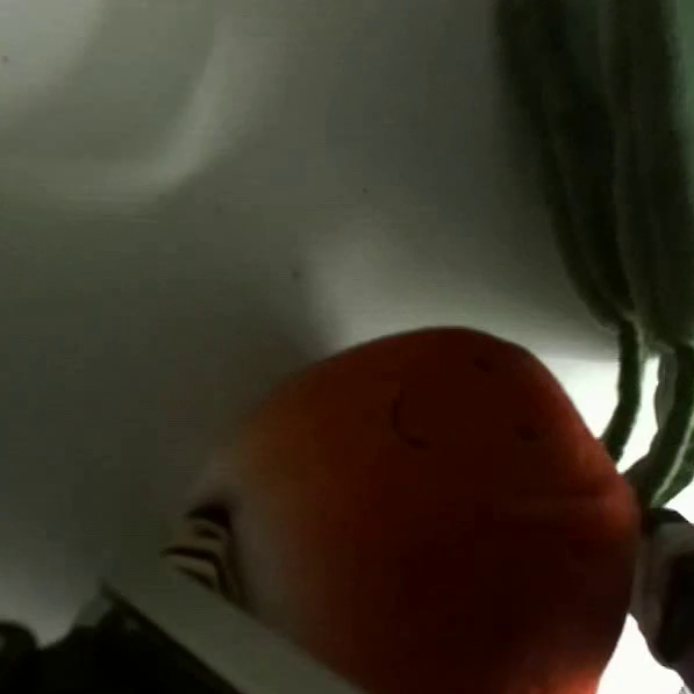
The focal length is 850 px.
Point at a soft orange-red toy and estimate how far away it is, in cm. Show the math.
Pixel: (416, 486)
Edges: (270, 397), (615, 640)
Apparent size = √((615 − 270)² + (640 − 397)²) = 422 px
True size ≈ 6.9 cm
Distance from the camera = focal length × true size / apparent size = 850 × 6.9 / 422 = 13.9 cm
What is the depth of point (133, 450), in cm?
15.6
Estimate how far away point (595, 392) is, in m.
0.23
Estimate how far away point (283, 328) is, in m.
0.17
